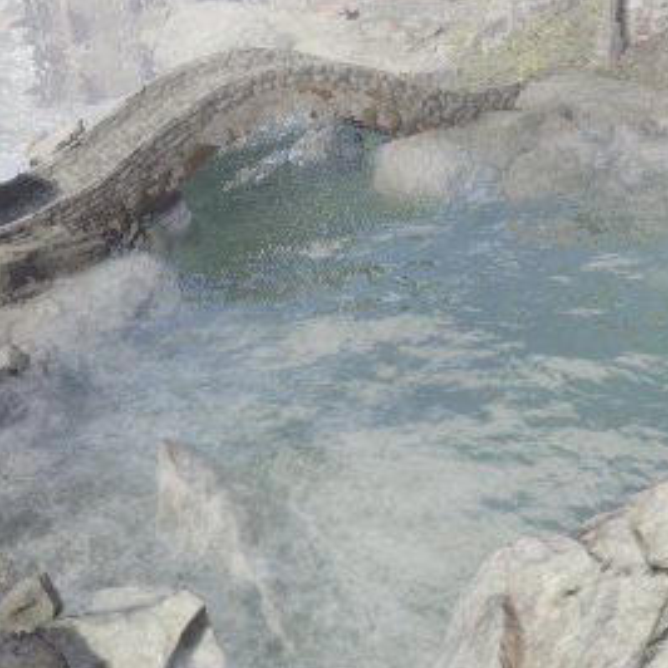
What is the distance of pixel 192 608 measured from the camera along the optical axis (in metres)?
10.9

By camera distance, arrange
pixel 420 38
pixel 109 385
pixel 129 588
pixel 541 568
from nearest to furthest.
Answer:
pixel 541 568, pixel 129 588, pixel 109 385, pixel 420 38

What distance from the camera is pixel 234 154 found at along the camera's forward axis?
1295 inches

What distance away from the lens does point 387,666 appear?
12234 mm

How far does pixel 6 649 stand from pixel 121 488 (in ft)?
15.9

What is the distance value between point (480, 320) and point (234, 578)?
32.3ft

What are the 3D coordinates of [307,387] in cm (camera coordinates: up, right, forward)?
(-108, -72, 1842)

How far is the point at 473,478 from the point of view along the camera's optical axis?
15.8 metres

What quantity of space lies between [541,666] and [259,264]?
15843 mm

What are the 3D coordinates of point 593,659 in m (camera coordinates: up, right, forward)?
(-2.92, 2.27, 8.94)

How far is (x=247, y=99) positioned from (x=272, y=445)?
40.2 feet

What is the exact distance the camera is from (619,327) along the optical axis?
1926 cm

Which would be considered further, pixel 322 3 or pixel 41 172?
pixel 322 3

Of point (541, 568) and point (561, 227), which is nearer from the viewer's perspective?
point (541, 568)

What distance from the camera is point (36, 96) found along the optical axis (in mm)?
52438

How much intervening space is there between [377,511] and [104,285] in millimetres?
9869

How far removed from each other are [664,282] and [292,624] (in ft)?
40.7

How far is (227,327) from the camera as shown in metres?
20.7

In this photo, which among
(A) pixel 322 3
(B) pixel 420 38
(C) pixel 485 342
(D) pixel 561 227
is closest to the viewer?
(C) pixel 485 342

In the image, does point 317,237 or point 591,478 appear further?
point 317,237

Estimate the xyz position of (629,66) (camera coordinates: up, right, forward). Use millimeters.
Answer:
(9313, 9784, 29067)

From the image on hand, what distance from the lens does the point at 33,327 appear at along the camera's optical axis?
1876 cm

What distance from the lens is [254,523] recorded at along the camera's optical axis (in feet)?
45.0
